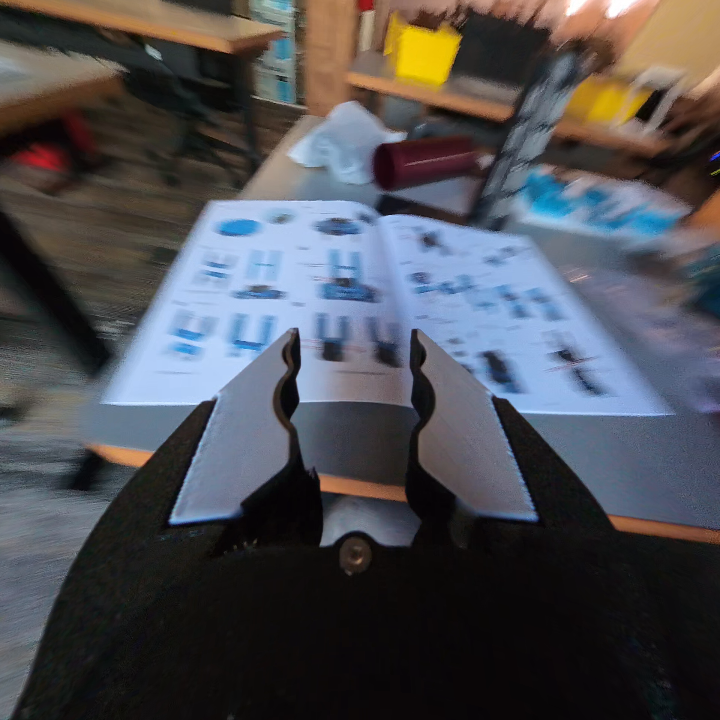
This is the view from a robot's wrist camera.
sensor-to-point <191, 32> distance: 102.4cm.
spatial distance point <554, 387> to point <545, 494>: 22.5cm.
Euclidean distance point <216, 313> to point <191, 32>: 140.0cm.
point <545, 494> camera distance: 6.5cm.
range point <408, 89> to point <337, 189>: 97.3cm.
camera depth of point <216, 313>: 24.5cm.
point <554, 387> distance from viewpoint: 25.4cm.
